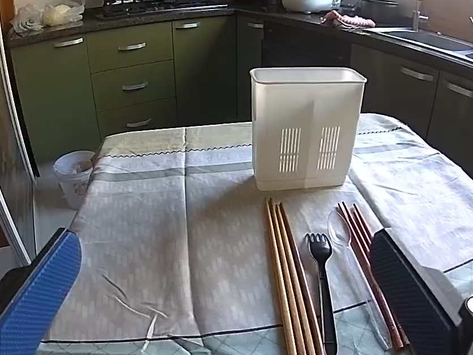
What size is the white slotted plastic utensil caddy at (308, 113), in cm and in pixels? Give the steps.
Real size ≈ 16.4 cm
Opposite edges: (307, 67), (311, 187)
Size in pixels = √((311 − 307)² + (187 − 67)²) = 120 px
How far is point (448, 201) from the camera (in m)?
0.426
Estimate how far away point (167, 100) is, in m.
1.969
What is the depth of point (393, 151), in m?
0.558
